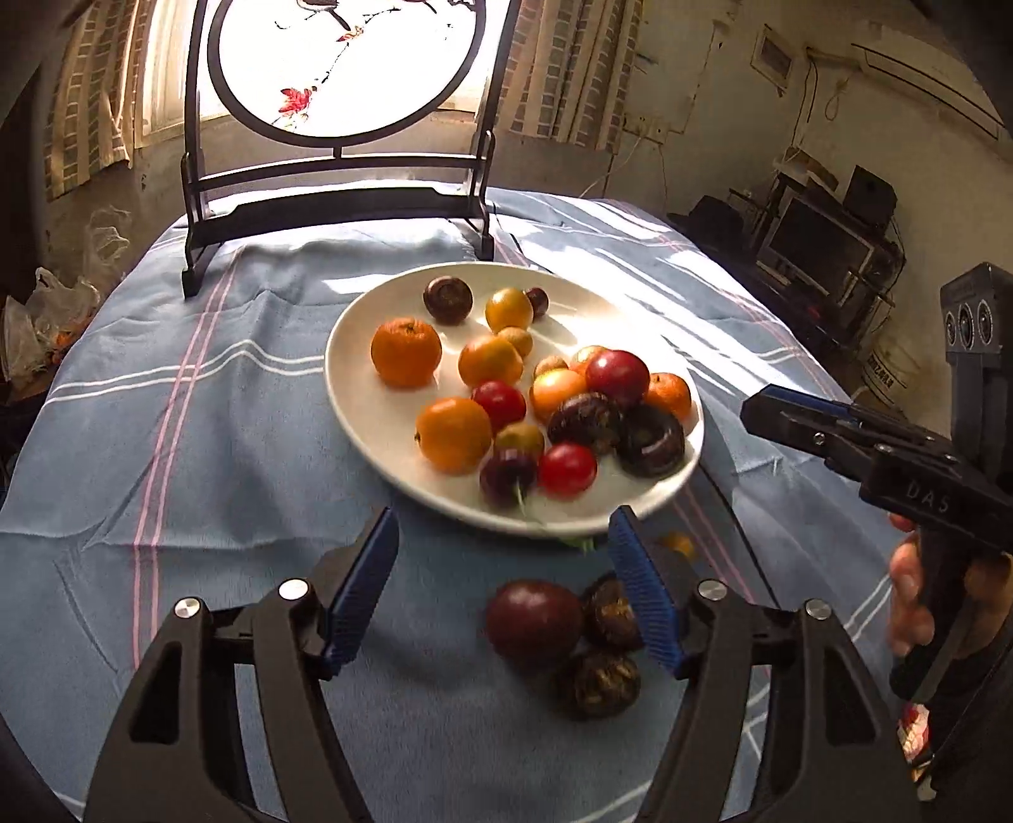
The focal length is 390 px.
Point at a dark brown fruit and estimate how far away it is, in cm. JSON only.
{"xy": [448, 298], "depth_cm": 28.9}
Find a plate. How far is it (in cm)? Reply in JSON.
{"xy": [378, 415], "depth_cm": 22.4}
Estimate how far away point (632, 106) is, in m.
0.927
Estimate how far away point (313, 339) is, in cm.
27.5
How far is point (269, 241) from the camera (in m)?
0.367
